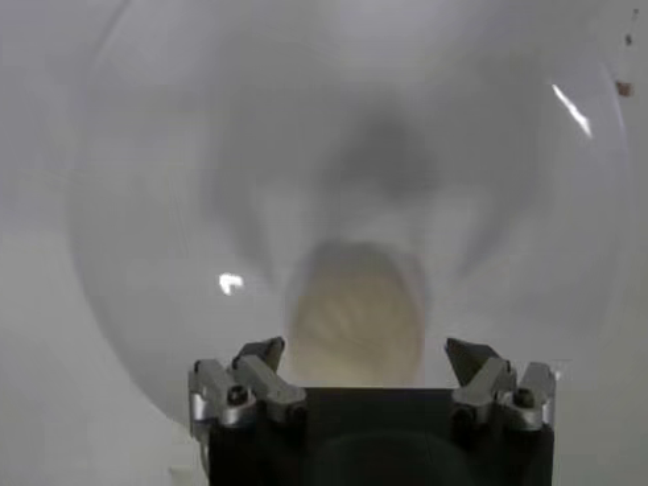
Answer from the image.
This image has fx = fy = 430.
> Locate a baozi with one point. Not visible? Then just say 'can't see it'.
x=356, y=311
